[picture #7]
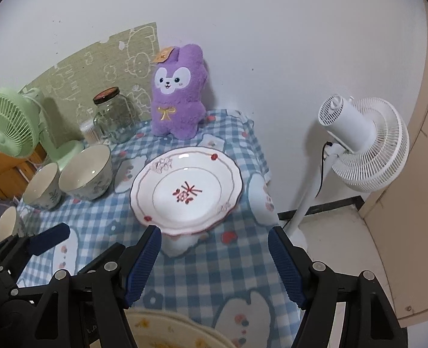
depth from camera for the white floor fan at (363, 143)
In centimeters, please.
36.0 centimeters.
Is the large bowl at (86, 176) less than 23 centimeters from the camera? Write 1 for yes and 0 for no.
0
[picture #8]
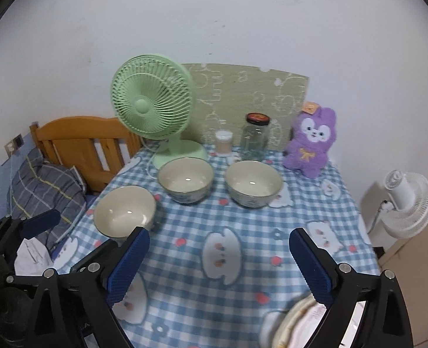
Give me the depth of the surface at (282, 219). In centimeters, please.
37.5 centimeters.
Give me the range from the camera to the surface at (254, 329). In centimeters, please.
19.5 centimeters.
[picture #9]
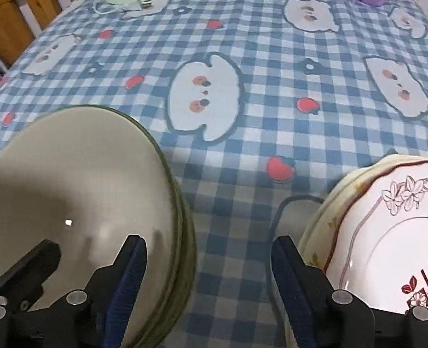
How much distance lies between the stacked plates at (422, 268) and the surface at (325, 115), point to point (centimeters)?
16.2 centimeters.
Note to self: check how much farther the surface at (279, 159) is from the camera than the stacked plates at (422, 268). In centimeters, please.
8.3 centimeters.
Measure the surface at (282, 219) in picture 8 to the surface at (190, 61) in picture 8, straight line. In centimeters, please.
51.4 centimeters.
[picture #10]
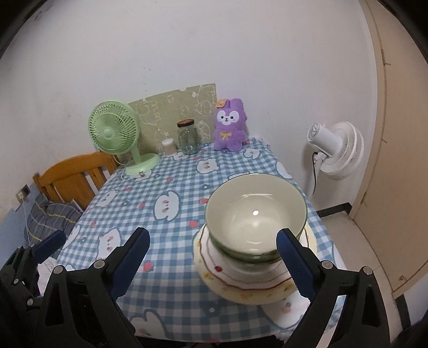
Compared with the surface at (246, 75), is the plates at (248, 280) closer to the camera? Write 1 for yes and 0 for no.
1
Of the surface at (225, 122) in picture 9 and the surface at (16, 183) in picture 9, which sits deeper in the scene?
The surface at (225, 122) in picture 9.
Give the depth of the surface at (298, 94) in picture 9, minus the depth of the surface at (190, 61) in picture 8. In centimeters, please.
-20.8 centimeters.
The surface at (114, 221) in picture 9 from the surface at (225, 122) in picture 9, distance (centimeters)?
14.3 centimeters.
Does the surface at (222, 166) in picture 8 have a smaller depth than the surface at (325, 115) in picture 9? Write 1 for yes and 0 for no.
0
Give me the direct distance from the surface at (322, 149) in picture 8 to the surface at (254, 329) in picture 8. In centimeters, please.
47.3 centimeters.
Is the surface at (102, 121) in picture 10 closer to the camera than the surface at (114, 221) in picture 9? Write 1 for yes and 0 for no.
0
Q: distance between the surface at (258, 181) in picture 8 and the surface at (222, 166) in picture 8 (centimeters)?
14.0 centimeters.
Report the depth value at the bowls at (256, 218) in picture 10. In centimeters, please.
24.4 centimeters.
